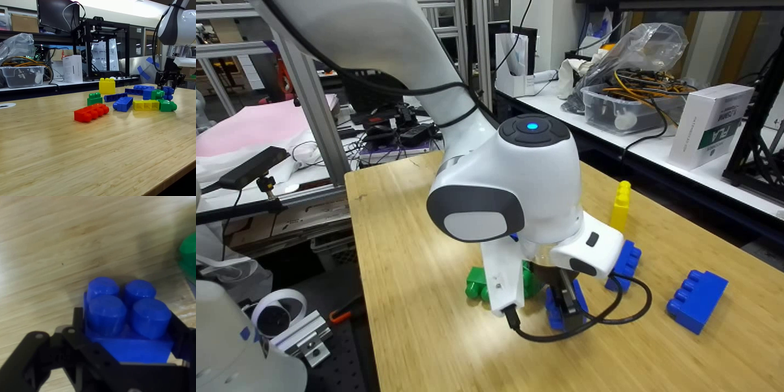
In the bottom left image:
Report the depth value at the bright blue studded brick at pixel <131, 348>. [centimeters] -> 13.8 centimeters.
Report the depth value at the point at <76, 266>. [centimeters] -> 17.5 centimeters.
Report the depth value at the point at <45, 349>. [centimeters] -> 10.5 centimeters.
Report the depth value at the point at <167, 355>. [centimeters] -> 14.3 centimeters.
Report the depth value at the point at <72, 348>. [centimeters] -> 10.4 centimeters.
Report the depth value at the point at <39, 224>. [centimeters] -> 15.3 centimeters.
